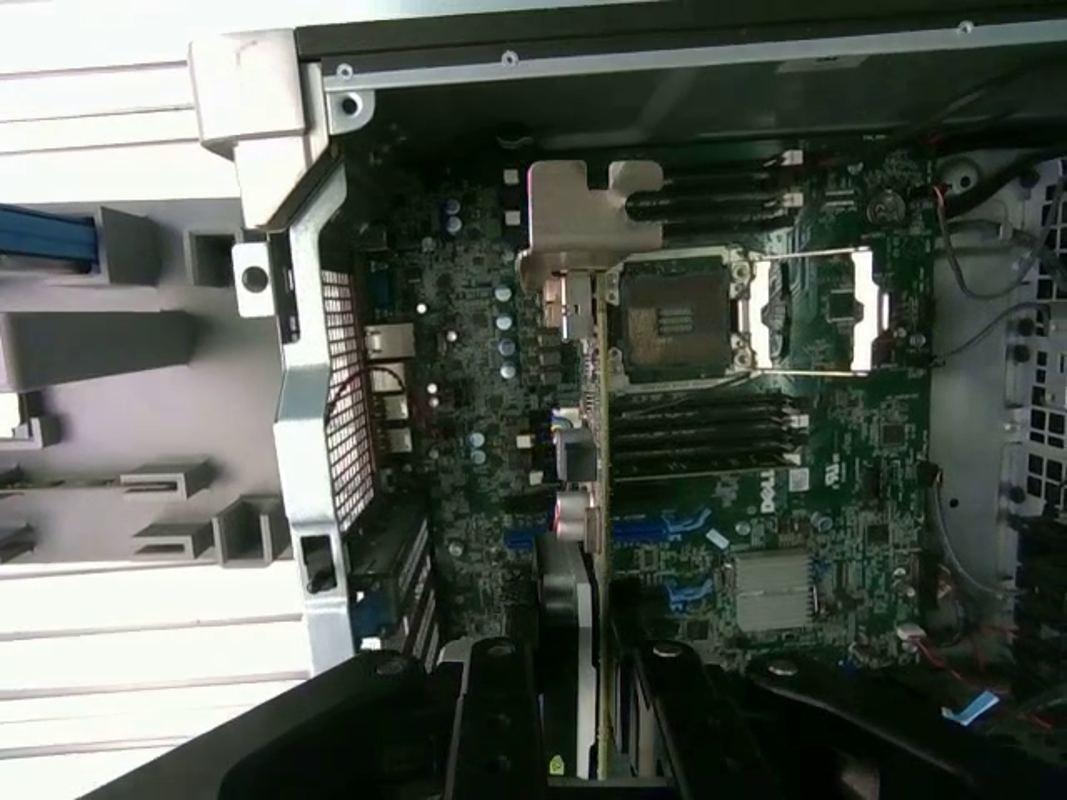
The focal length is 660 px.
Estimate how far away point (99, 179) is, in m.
0.361
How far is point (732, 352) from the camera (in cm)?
35.6
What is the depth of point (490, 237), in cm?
34.8
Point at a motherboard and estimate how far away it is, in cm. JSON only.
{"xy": [764, 504], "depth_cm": 37.3}
